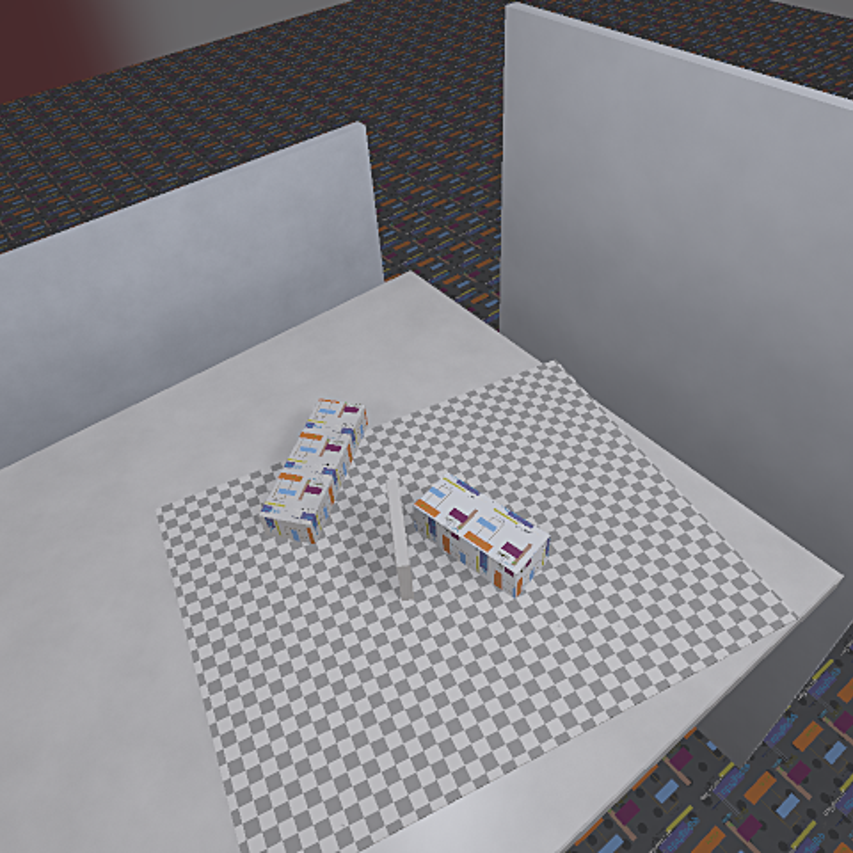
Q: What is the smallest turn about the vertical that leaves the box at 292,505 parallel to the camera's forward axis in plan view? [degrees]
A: 18 degrees.
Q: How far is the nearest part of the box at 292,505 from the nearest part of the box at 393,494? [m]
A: 0.067 meters.
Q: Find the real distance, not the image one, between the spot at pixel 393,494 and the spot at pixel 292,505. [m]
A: 0.112 meters.
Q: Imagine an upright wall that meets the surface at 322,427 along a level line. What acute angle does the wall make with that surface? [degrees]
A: 90 degrees.
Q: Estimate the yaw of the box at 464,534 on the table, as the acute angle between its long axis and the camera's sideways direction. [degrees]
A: 41 degrees.
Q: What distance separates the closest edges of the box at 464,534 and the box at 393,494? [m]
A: 0.011 meters.
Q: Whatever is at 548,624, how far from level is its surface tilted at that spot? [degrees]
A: 0 degrees.
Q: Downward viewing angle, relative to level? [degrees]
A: 46 degrees.
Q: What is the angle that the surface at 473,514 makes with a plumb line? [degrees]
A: 90 degrees.
